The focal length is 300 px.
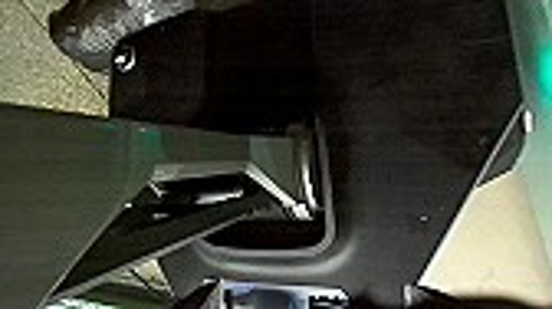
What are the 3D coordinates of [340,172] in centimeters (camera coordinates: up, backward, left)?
(-2.5, -40.2, -8.8)

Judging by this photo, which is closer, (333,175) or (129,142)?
(129,142)

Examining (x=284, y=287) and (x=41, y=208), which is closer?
(x=41, y=208)

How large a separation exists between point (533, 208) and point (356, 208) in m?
0.43

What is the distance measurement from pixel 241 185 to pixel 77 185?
18.9 centimetres

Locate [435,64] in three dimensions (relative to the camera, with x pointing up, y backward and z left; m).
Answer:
(0.115, -0.376, -0.203)

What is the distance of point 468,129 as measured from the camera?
1.175 ft

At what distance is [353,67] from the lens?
1.338ft

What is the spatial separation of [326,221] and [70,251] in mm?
308

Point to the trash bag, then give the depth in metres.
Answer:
(106, 37), 0.702 metres

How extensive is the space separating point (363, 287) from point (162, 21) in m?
0.56

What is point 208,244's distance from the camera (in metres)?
0.46

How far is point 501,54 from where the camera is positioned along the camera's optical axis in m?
0.35

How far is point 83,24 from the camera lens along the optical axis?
695 millimetres

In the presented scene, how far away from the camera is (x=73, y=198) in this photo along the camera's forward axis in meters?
0.12

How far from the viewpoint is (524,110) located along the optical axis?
0.34 m

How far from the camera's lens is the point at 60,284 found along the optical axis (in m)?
0.12

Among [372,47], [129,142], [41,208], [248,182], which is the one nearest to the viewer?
[41,208]
